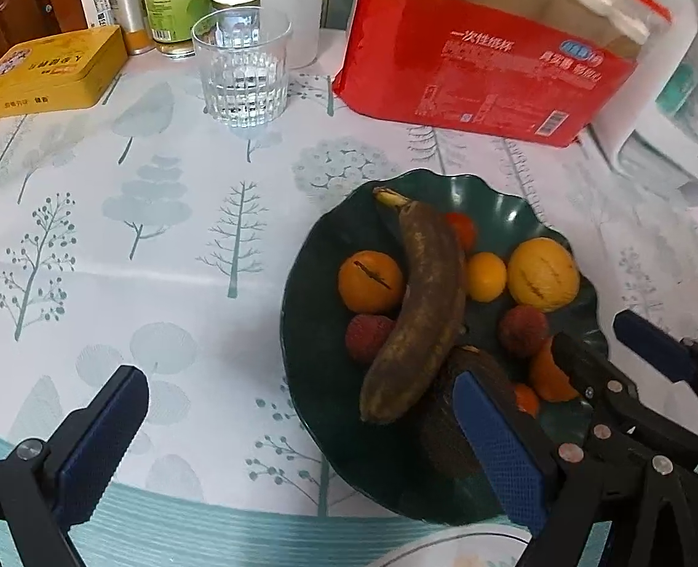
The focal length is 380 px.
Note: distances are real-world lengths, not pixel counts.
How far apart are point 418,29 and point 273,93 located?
13.6 cm

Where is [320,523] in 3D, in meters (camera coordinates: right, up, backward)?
(-0.012, -0.140, -0.189)

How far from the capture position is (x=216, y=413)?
0.672 feet

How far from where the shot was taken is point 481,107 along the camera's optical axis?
1.016 feet

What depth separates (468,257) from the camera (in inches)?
9.90

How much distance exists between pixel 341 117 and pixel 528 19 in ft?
0.630

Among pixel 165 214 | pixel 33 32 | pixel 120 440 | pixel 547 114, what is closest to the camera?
pixel 120 440

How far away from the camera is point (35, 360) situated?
7.42 inches

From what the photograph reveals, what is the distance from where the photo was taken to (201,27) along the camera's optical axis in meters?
0.265

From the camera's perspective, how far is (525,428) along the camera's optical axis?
0.273 ft

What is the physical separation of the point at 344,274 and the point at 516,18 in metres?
0.229

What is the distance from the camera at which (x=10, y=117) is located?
0.271 meters

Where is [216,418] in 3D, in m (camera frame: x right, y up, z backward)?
(-0.076, -0.081, -0.204)

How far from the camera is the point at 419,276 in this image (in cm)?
20.8

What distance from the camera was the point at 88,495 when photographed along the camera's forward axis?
0.205ft

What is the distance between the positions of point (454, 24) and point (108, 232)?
0.299 metres

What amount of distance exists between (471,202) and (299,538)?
0.262m

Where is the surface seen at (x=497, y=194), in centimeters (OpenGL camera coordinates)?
(12.1, 7.0, -28.2)

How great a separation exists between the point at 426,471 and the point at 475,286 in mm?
120

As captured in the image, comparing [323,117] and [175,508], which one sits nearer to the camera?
[175,508]

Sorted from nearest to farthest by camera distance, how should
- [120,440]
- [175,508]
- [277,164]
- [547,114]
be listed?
[120,440], [175,508], [277,164], [547,114]

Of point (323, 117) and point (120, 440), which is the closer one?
point (120, 440)

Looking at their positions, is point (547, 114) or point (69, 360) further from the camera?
point (547, 114)
